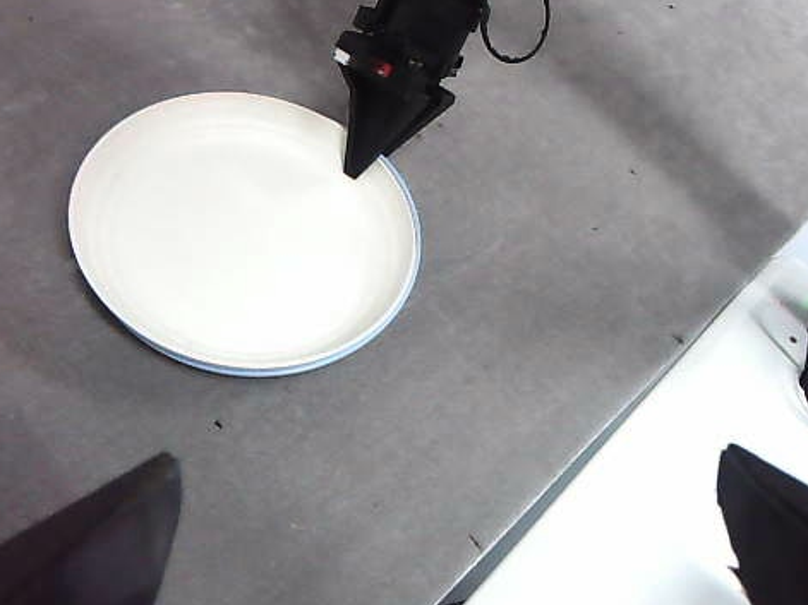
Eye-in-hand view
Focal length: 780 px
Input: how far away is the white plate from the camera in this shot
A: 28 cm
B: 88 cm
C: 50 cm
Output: C
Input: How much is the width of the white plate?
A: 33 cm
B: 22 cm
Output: B
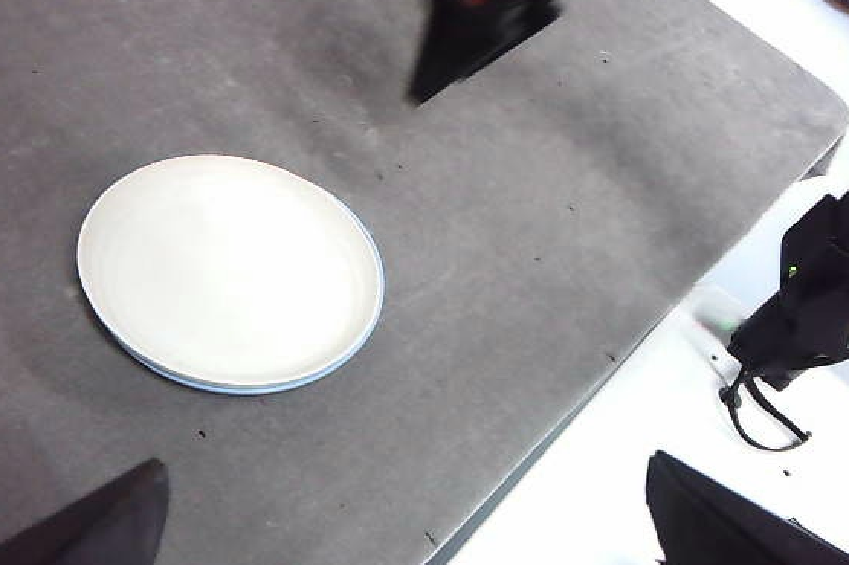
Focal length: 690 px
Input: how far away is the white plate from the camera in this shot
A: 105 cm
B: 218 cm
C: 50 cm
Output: C
